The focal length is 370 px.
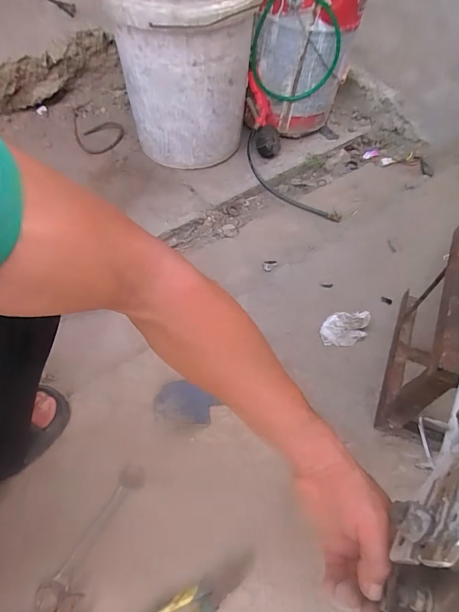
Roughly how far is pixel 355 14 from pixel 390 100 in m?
0.315

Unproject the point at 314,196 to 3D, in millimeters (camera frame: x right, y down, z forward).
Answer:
(211, -270, 952)

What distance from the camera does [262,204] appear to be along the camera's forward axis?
95.5cm

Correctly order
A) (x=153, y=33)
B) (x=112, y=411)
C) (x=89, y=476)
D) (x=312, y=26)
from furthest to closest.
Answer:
(x=312, y=26) → (x=153, y=33) → (x=112, y=411) → (x=89, y=476)

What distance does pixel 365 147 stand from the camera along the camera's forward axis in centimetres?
106.6

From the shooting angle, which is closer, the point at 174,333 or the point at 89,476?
the point at 174,333

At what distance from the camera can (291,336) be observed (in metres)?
0.709

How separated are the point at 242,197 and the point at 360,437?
60.7cm

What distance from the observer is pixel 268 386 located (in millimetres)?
336

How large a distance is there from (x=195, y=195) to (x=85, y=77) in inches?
21.50

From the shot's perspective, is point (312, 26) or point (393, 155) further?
point (393, 155)

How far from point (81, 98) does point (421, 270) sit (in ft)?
3.338

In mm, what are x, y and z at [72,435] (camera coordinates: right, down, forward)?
(-248, 206, 576)

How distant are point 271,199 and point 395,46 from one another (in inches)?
26.31

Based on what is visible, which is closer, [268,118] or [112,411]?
[112,411]

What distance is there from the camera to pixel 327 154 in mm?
1025

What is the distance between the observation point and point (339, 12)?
80.9 cm

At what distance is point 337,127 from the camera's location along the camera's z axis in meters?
1.110

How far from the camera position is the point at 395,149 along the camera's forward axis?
3.520ft

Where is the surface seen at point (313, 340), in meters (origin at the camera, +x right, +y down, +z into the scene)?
(0.155, 0.065, 0.702)

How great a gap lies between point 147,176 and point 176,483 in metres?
0.746

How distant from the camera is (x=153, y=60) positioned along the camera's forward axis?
74.9 centimetres

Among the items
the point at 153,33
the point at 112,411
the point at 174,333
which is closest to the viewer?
the point at 174,333
